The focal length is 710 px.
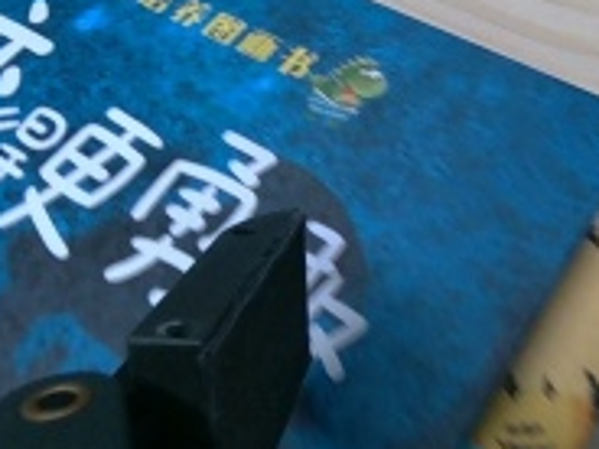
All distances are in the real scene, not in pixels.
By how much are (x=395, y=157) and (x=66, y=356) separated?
5.4 cm

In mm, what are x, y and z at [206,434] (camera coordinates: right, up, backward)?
(-8, -19, -66)

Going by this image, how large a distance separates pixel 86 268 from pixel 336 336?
0.121ft

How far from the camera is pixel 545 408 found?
10.9 centimetres

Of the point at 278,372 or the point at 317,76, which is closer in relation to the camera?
the point at 278,372

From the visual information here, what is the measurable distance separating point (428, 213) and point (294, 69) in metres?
0.036

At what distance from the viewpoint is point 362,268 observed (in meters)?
0.101

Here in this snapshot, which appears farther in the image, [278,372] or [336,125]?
[336,125]

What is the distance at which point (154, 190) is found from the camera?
4.36 inches

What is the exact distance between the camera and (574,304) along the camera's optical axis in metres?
0.116

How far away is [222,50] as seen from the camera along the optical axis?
126 millimetres

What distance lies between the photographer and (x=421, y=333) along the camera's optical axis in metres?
0.095

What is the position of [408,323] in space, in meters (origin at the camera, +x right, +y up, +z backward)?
(0.015, -0.014, -0.096)

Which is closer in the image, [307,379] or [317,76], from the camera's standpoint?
[307,379]

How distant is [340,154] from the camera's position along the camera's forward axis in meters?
0.112

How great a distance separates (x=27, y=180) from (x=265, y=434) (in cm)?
6.2

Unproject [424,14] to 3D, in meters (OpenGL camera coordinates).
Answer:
(0.036, 0.060, -0.197)

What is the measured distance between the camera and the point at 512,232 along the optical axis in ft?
0.329

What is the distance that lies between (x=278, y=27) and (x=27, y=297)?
0.060 m

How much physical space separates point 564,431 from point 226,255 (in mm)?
64

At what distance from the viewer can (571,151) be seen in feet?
0.358
